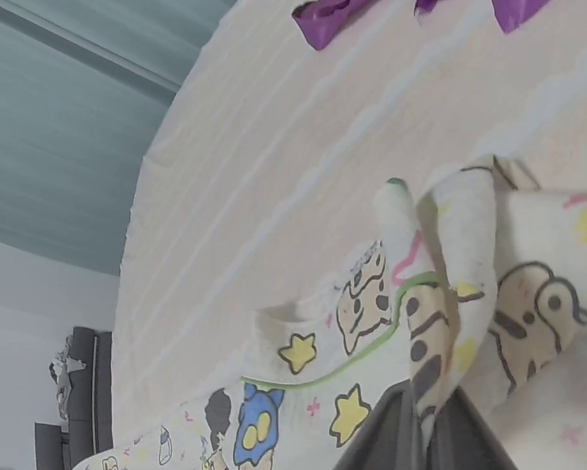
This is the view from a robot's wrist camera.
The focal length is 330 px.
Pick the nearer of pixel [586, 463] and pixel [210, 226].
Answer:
pixel [586, 463]
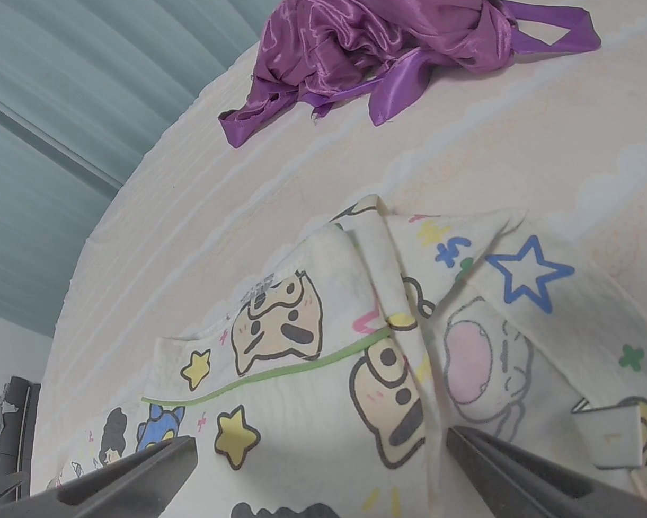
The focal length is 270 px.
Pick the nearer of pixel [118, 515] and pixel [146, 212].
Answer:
pixel [118, 515]
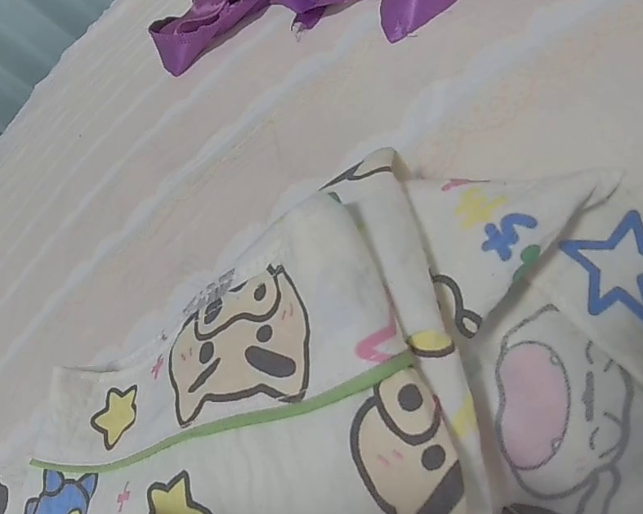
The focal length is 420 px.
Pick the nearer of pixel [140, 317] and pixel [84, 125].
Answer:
pixel [140, 317]
